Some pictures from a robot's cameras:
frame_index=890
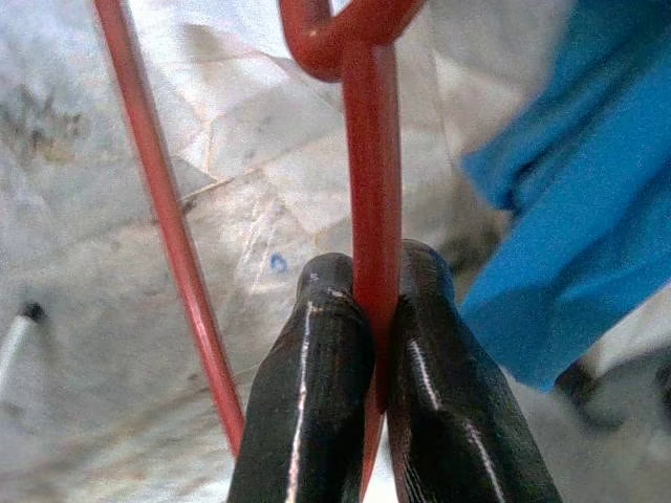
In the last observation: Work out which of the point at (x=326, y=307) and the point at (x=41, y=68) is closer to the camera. The point at (x=326, y=307)
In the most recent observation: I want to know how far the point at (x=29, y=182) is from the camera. ~30.0 inches
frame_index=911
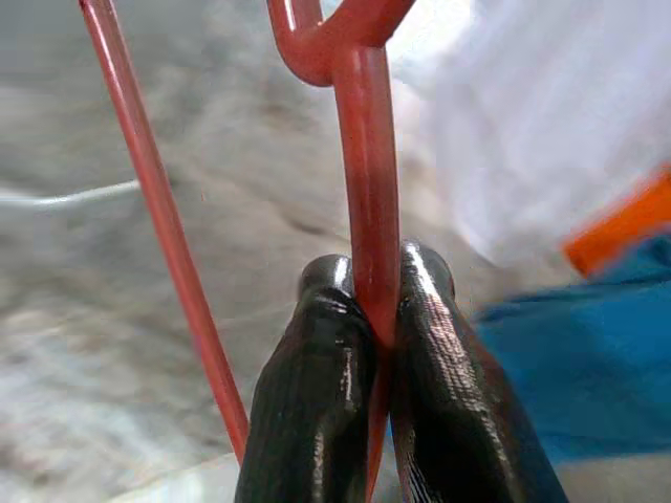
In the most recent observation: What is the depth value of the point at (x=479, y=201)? ~34.1 inches
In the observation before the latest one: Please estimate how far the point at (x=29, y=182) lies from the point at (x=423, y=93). ~28.5 inches
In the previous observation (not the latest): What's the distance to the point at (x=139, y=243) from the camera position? ~28.6 inches
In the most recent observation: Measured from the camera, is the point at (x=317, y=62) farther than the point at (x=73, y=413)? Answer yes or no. No
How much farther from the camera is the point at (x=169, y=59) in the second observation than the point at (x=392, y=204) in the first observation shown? 34.3 inches
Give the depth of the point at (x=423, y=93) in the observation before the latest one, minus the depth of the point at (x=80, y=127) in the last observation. -4.4 inches
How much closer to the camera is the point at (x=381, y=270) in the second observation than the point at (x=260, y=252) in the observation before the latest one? 25.1 inches
